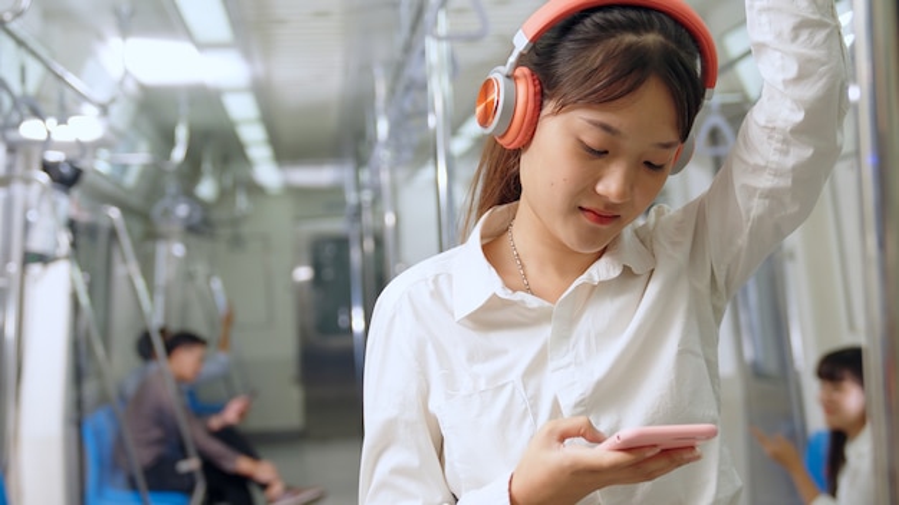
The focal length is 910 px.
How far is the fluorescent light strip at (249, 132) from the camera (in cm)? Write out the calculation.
Endpoints: (237, 134), (266, 130)
True size ~ 23.5 cm
Size in pixels = sqrt((266 - 237)**2 + (134 - 130)**2) = 29 px
Depth = focal length * true size / size in pixels = 910 * 23.5 / 29 = 737.4 cm
